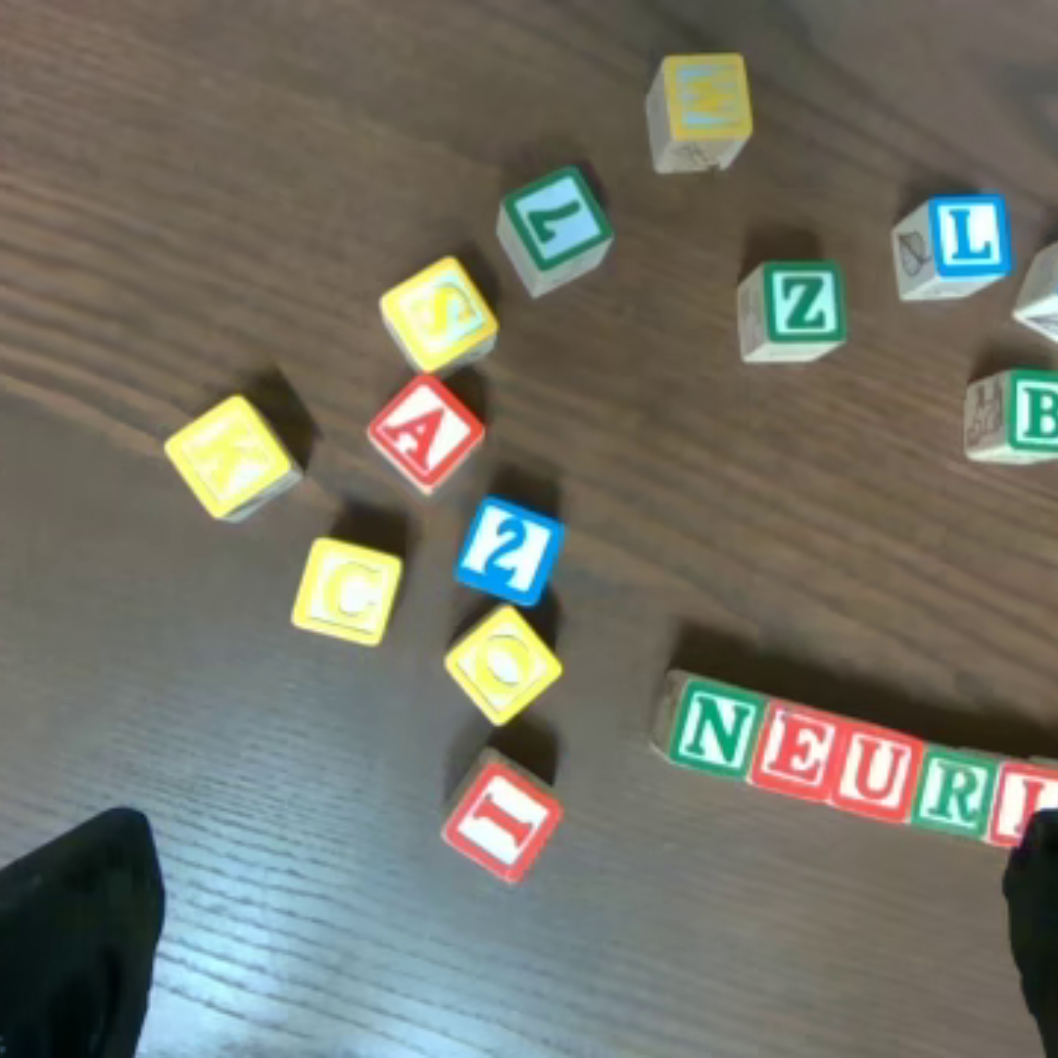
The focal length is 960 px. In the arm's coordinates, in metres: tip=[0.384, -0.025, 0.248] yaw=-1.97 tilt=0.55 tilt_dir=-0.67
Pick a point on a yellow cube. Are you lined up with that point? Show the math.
Yellow cube: at (501, 662)
Going straight down, the gripper lands at: (462, 680)
Gap right in the image ~ 0.013 m
Gap up in the image ~ 0.005 m
Image right, in the arm's axes = (cos(yaw), sin(yaw)) = (cos(-1.97), sin(-1.97)) = (-0.389, -0.921)
Image up, in the arm's axes = (-sin(yaw), cos(yaw)) = (0.921, -0.389)
Move = gap right * image right + gap up * image up = 0.013 * (-0.389, -0.921) + 0.005 * (0.921, -0.389) = (0.000, -0.014) m
Target = tip + move = (0.384, -0.025) + (0.000, -0.014) = (0.384, -0.039) m
Distance to move = sqrt(0.000**2 + (-0.014)**2) = 0.014 m
Lined up (within 0.02 m)? 0.014 < 0.02, so yes
